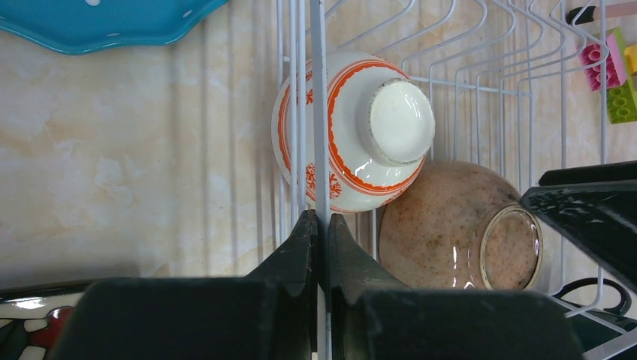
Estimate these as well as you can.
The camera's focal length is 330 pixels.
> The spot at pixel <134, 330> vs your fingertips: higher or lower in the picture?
lower
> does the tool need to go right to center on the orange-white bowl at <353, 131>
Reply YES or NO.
YES
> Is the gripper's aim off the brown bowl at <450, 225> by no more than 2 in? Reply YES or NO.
NO
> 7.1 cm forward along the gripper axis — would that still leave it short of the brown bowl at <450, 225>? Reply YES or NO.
NO
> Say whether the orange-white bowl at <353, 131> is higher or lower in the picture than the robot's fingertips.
higher
